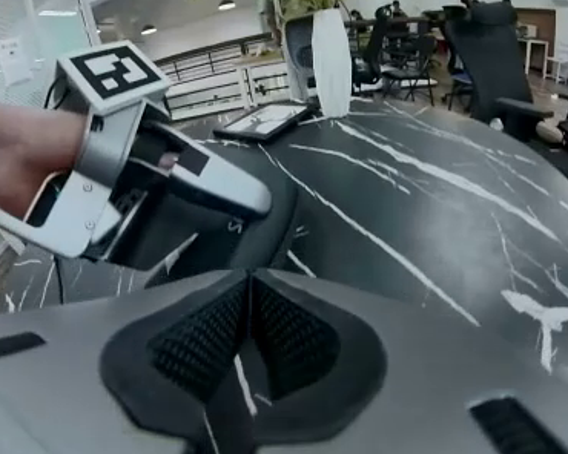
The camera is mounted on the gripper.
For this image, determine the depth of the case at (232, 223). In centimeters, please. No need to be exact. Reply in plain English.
Close to 18 centimeters.
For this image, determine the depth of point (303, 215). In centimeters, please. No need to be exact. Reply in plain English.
Close to 25 centimeters.
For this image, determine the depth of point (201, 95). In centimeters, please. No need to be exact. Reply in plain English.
Close to 299 centimeters.
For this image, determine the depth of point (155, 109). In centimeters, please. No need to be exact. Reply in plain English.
Close to 12 centimeters.
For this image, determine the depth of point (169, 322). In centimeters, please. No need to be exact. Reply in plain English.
Close to 7 centimeters.
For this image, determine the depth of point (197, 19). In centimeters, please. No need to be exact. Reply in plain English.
Close to 270 centimeters.
